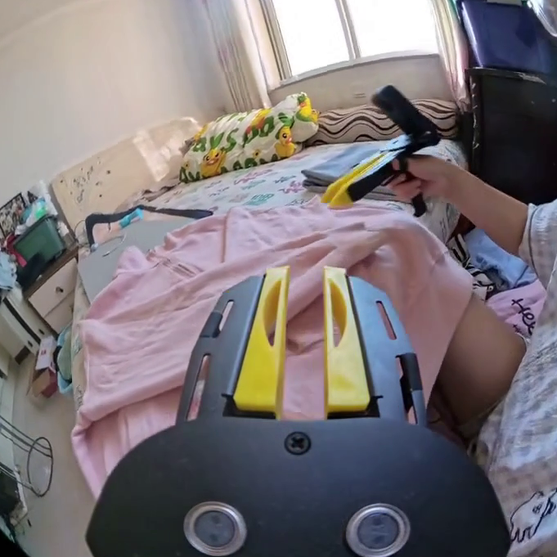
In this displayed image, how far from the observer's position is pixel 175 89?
79.95 inches

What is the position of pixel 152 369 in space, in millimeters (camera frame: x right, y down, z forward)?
(-198, 141, 316)

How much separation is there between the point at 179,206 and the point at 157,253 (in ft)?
2.338

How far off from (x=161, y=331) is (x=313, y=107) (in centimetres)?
224.5

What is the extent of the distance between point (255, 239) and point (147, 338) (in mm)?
322

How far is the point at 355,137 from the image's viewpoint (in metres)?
1.375

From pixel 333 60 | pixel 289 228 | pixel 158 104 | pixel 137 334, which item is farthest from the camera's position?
pixel 158 104

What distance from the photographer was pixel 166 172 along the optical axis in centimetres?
227.9

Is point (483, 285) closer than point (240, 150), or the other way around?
point (483, 285)

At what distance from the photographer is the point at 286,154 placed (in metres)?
1.428

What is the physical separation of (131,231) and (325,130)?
1537mm

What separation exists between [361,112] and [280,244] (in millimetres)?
1548

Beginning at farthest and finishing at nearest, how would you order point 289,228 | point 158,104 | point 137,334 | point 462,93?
point 158,104, point 462,93, point 289,228, point 137,334

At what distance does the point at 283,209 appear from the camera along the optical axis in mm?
643

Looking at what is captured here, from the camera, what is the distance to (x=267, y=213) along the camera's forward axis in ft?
2.181

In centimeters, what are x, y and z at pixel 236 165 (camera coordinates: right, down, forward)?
(-32.5, -82.7, 156.6)

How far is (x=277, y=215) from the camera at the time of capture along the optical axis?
0.624 metres

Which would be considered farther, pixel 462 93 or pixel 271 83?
pixel 271 83

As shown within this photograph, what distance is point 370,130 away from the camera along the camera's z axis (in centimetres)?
127.9

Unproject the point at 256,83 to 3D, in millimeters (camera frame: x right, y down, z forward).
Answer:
(-280, -1951, 1797)

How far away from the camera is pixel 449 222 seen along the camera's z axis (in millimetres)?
606

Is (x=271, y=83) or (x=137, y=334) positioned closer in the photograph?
(x=137, y=334)

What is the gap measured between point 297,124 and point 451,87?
3.715 ft
